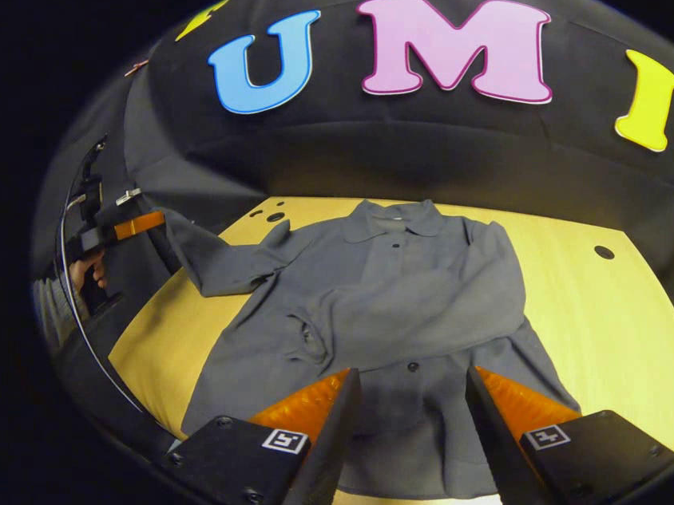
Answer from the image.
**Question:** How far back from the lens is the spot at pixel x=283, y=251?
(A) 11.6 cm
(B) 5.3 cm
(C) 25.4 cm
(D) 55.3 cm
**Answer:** D

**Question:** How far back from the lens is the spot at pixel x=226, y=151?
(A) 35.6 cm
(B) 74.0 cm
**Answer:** B

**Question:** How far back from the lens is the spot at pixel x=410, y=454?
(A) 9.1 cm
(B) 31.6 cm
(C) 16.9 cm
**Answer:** C

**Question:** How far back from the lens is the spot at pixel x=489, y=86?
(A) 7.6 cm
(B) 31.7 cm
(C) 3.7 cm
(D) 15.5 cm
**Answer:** B

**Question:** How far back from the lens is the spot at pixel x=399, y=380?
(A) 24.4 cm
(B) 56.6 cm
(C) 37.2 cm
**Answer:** A

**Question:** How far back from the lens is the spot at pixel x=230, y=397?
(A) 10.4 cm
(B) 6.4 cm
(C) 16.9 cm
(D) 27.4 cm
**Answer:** D

